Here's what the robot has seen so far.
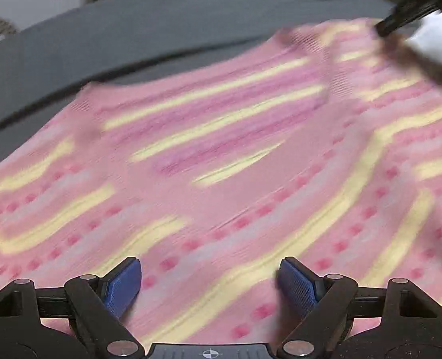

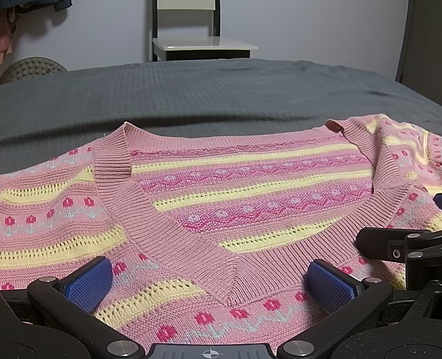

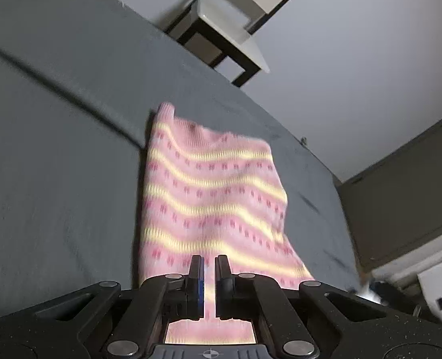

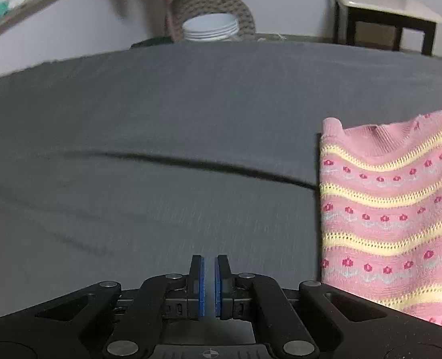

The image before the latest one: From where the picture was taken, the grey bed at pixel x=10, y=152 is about 19 cm away.
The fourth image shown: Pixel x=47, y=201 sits 29 cm from the camera.
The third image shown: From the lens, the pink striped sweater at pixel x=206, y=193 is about 33 cm away.
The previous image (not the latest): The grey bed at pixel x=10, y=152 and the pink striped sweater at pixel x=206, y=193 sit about 21 cm from each other.
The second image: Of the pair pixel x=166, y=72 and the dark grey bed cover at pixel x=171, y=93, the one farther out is pixel x=166, y=72.
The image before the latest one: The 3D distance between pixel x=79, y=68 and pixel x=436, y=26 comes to 225 cm.
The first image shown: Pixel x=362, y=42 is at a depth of 29 cm.
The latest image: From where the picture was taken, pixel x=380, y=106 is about 32 cm away.
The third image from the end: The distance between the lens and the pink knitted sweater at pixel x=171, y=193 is 18 cm.
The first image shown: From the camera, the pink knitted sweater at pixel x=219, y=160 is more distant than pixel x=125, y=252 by 4 cm.
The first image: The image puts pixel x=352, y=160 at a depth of 19 cm.
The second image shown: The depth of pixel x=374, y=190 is 19 cm.
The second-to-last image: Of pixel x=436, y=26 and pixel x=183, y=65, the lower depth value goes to pixel x=183, y=65.
